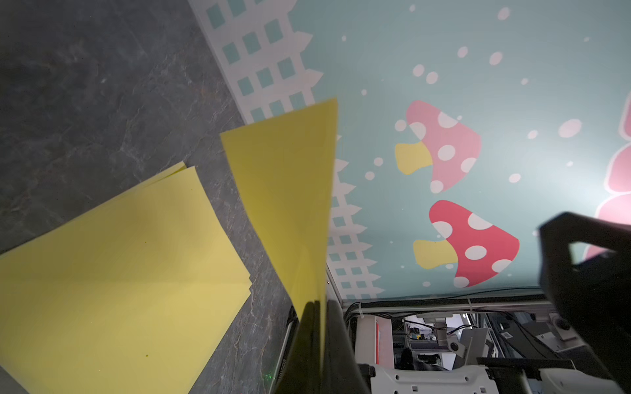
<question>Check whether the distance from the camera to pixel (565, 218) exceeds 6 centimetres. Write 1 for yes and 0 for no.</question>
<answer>1</answer>
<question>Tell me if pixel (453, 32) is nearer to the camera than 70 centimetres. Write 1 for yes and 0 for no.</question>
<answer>1</answer>
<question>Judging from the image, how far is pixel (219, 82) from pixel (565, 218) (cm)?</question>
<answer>43.7 centimetres</answer>
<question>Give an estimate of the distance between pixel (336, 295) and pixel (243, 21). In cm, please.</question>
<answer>71.5 centimetres</answer>
